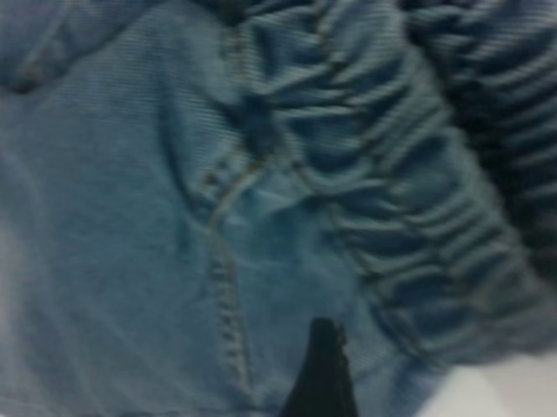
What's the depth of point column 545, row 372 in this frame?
5.5 in
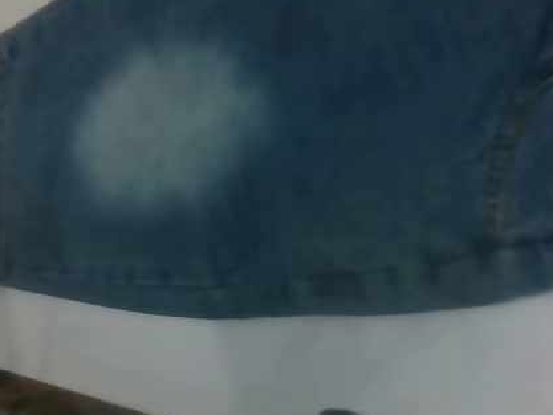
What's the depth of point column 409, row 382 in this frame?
15.9 in
